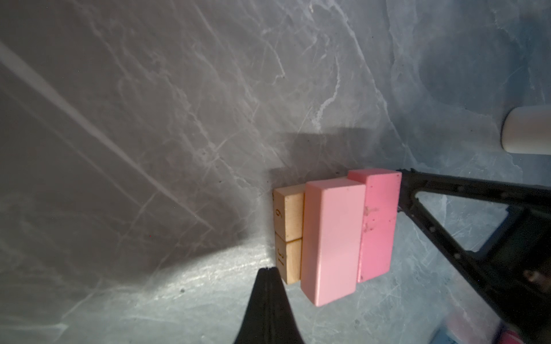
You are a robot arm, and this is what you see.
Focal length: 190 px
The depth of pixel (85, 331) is 8.6 centimetres.
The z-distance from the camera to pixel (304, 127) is 11.6 centimetres.
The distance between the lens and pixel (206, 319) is 10.9 centimetres.
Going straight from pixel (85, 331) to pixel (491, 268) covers 20.2 centimetres.
